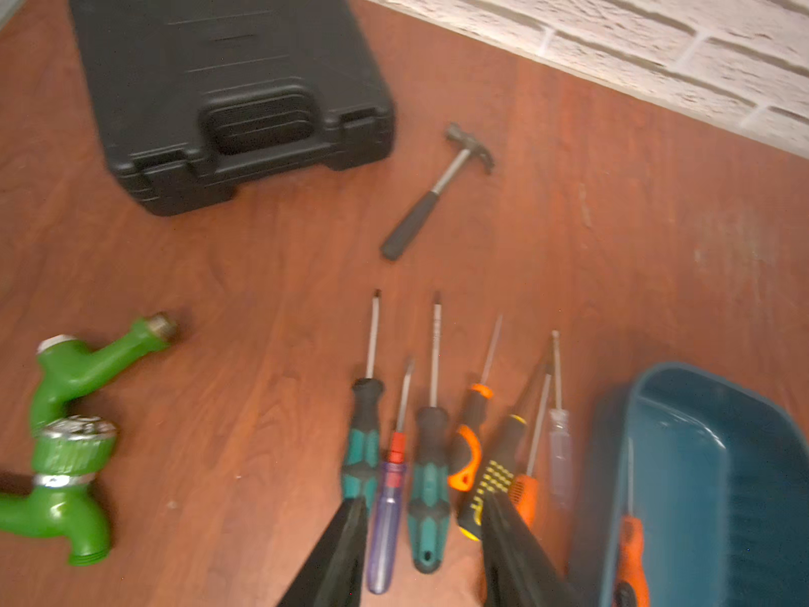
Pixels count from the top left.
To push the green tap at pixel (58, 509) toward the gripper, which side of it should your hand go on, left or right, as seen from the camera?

Left.

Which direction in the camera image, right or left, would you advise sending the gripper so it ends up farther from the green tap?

Right.

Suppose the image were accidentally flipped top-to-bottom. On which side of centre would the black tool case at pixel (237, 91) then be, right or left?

Left.

